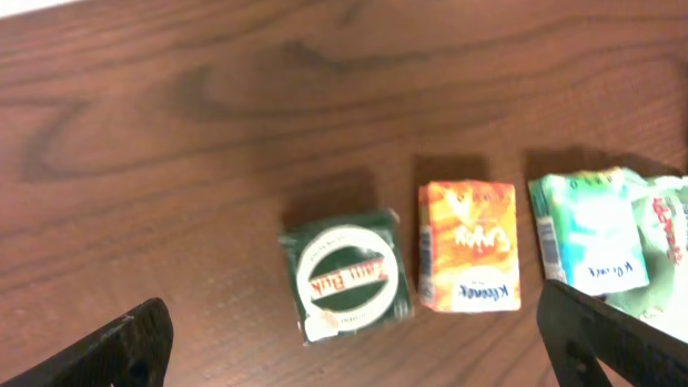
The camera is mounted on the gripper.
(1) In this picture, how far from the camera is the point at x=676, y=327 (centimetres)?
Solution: 22.9 cm
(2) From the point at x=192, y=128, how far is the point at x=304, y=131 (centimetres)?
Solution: 7.0 cm
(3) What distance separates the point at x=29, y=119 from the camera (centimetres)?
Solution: 21.2 cm
